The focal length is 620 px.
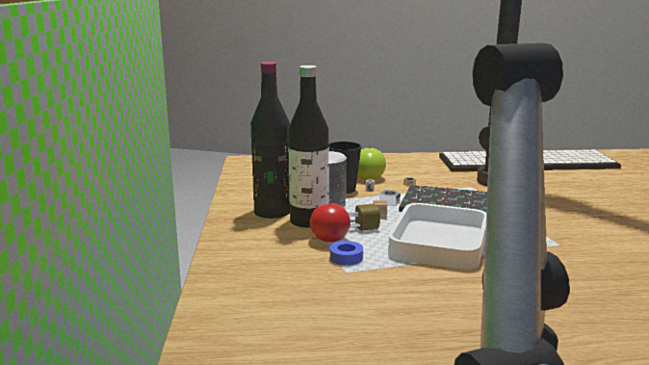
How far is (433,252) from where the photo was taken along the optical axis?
1.018 m

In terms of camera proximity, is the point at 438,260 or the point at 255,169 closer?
the point at 438,260

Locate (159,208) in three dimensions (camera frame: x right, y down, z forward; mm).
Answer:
(-398, 62, 1498)

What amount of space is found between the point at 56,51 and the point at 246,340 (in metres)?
0.471

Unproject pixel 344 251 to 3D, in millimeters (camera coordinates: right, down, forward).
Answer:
(33, 116, 1031)

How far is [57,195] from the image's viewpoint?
2.778 feet

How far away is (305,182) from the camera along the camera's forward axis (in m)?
1.150

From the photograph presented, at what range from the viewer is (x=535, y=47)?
27.61 inches

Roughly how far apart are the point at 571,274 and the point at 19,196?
0.810 meters

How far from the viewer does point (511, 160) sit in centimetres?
63.6

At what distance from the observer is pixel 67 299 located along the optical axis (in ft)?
2.893

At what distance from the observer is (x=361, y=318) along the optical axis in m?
0.869

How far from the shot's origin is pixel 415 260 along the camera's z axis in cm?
103.3

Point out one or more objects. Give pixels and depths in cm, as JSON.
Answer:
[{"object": "bottle", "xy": [307, 153], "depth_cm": 113.1}, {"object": "plug", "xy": [366, 217], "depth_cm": 114.7}, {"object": "nut", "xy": [390, 196], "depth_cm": 128.8}]

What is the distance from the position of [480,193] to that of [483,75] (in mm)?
648

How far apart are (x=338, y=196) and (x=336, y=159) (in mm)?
78
